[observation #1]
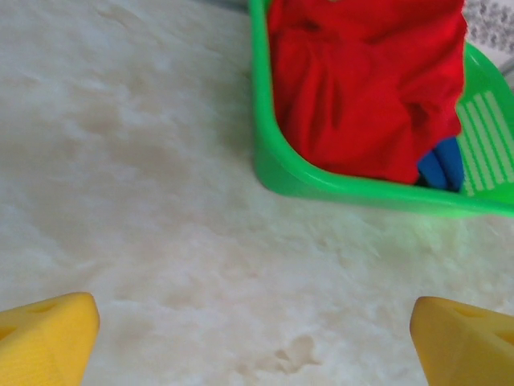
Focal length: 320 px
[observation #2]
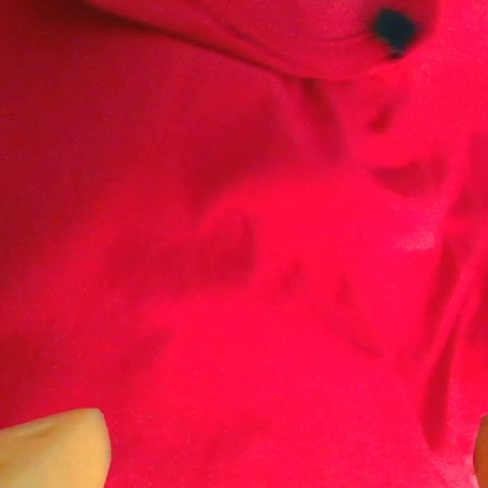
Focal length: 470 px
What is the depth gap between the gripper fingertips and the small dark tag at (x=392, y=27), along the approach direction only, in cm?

13.5 centimetres

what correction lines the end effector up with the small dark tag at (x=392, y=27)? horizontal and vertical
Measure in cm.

4.0 centimetres right; 7.7 centimetres up

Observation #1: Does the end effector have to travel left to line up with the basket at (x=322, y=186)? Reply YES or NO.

NO

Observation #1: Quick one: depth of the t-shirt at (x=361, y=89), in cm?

27.7 centimetres

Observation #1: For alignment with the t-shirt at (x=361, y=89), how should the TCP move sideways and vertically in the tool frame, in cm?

9.4 centimetres right; 3.4 centimetres up

